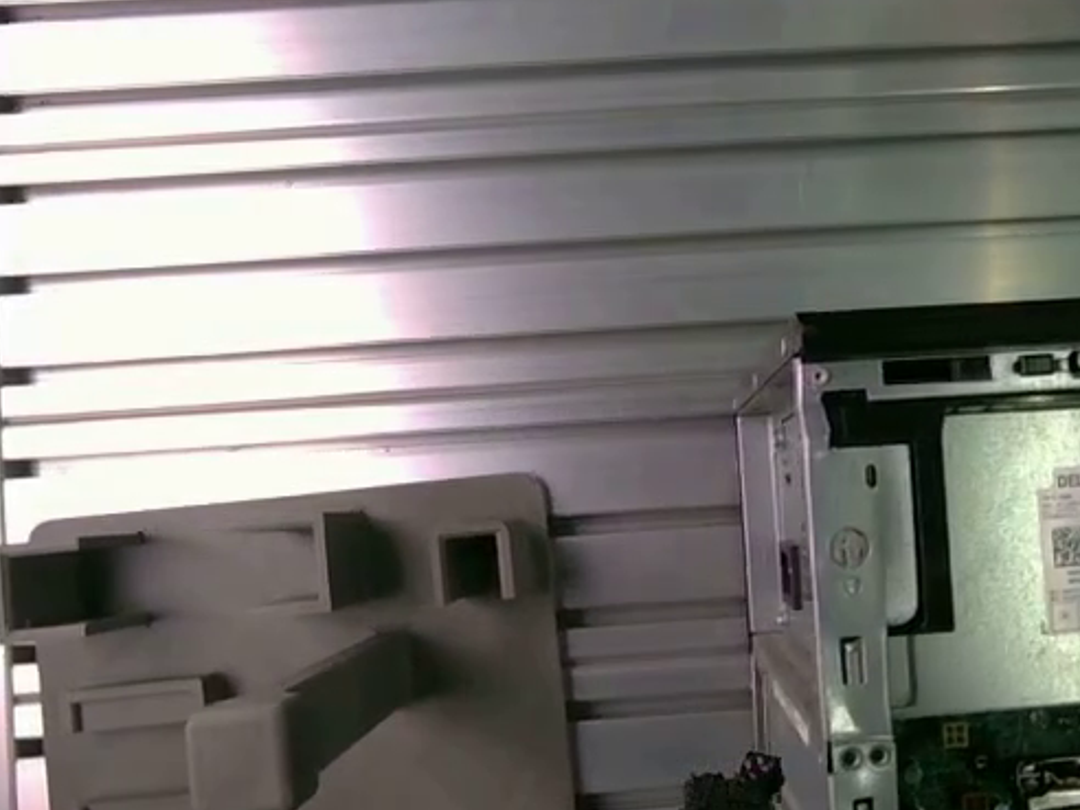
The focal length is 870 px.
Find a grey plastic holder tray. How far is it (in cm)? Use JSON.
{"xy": [304, 692], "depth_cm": 25.2}
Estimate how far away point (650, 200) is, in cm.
37.7
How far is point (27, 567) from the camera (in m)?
0.334
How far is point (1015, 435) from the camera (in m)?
0.220
